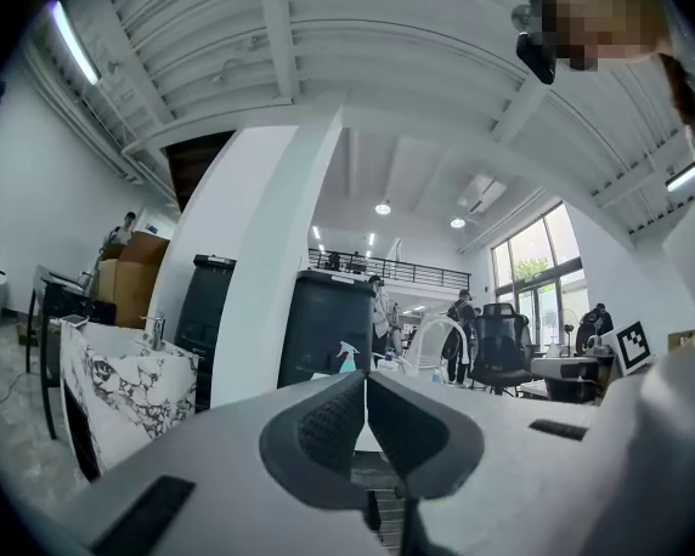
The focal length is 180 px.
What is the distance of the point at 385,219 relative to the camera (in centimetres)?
658.1

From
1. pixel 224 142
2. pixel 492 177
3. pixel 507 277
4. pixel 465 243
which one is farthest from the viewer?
pixel 465 243

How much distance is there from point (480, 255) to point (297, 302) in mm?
7504

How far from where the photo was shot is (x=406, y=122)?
3.867ft

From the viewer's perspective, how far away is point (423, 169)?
15.363 ft

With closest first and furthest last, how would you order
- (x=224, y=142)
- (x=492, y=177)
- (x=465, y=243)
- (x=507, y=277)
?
1. (x=224, y=142)
2. (x=492, y=177)
3. (x=507, y=277)
4. (x=465, y=243)

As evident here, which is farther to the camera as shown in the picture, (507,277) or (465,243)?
(465,243)

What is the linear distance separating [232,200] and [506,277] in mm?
7244

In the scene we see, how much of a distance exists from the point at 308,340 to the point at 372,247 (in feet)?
20.09

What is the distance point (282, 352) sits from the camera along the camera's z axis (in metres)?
0.90

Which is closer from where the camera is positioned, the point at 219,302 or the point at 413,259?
the point at 219,302

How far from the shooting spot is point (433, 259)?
21.449 feet

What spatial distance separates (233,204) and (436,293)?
662.1 centimetres

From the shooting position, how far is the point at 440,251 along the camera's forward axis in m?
6.61

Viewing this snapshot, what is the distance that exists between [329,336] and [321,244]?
6.12m

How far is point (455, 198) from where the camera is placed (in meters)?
5.21

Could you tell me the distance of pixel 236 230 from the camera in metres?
1.26

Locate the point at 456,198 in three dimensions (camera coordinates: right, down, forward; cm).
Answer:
(353.7, -266.5, 519.4)

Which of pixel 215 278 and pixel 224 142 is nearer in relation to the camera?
pixel 215 278

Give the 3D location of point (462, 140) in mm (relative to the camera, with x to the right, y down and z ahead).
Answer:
(955, -1195, 1183)

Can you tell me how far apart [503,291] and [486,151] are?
575.2cm

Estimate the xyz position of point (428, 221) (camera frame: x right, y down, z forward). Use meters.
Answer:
(3.127, -2.236, 6.607)

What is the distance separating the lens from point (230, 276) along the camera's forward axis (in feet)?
3.46
